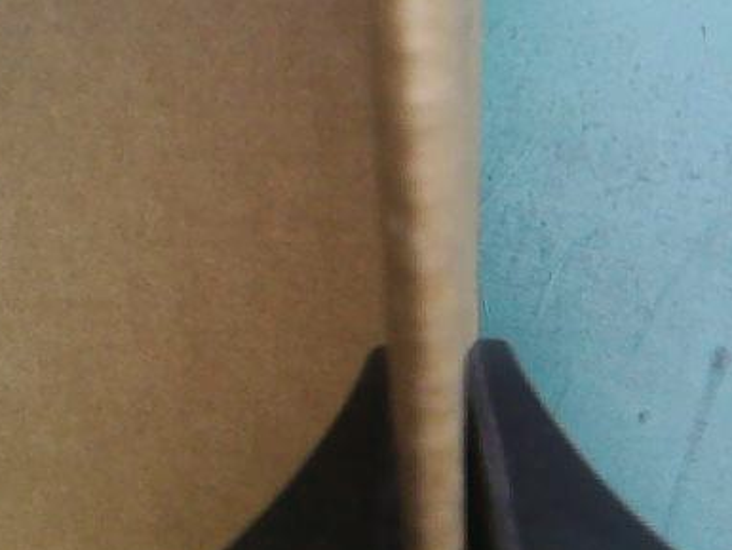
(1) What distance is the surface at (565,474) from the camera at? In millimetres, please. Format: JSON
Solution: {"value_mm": 90}
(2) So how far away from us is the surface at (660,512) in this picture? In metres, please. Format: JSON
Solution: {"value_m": 0.369}
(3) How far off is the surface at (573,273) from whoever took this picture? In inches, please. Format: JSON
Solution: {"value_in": 15.6}
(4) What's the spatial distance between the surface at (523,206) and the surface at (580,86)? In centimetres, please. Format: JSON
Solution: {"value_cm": 6.3}
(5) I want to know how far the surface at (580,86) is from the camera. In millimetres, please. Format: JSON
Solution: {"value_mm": 415}
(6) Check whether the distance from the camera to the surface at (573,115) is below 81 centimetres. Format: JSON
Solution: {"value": true}
